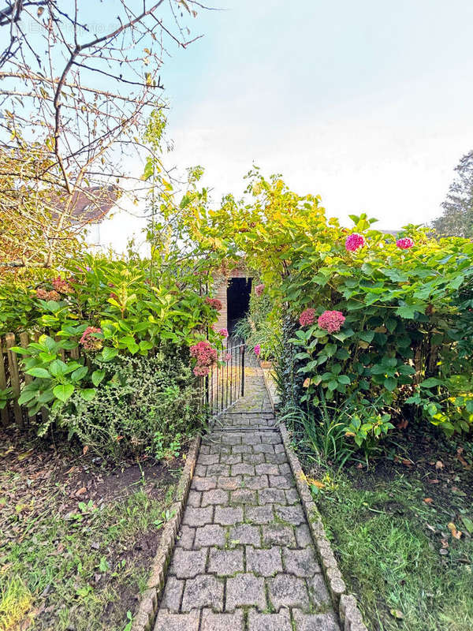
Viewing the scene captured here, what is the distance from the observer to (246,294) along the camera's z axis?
12219mm

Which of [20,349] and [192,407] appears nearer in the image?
[20,349]

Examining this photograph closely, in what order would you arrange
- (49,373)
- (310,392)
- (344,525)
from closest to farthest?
(344,525)
(49,373)
(310,392)

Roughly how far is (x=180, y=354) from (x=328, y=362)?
1484 millimetres

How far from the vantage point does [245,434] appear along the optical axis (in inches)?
123

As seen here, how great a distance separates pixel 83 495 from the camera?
2.05 meters

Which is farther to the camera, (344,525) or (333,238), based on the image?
(333,238)

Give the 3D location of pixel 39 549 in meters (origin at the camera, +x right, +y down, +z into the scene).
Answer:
(-1.22, 1.45, 1.63)

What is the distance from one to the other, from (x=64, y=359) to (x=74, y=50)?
89.3 inches

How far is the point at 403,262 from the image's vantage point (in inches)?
82.0

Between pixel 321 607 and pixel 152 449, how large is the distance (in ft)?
5.50

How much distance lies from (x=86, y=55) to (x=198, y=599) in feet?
9.74

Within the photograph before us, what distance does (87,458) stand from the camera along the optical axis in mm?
2436

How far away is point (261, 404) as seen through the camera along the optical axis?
14.0 ft

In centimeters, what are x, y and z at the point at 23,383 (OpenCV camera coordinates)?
(-226, 72, 278)

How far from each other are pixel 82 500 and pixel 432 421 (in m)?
2.85

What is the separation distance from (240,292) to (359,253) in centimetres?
1021

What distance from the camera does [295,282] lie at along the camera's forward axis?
249 centimetres

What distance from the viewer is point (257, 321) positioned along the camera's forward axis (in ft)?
27.7

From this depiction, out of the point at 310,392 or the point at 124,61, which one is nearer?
the point at 124,61

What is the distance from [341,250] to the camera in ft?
7.41

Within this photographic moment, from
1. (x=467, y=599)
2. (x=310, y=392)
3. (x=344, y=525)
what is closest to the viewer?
(x=467, y=599)

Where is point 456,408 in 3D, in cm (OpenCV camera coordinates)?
(188, 79, 224)
